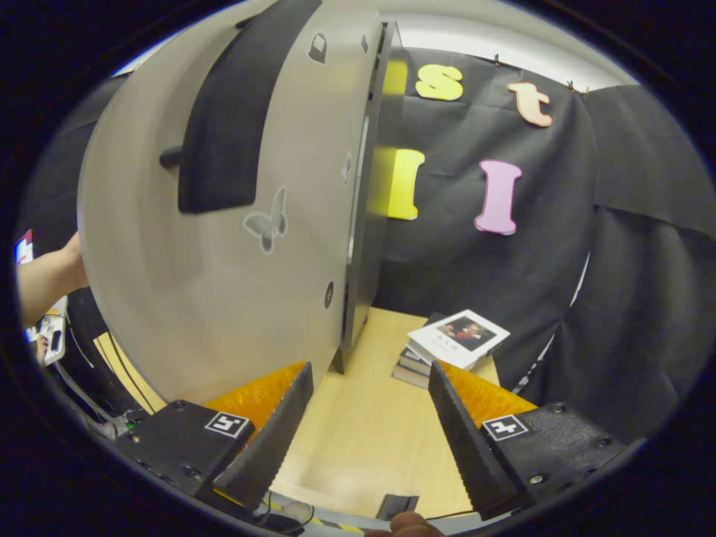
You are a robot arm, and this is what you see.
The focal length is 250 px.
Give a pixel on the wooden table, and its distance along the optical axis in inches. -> column 369, row 432, 14 inches
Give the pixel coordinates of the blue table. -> I don't see the blue table anywhere in the frame.
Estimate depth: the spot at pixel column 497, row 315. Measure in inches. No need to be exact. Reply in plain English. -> 32 inches or so.
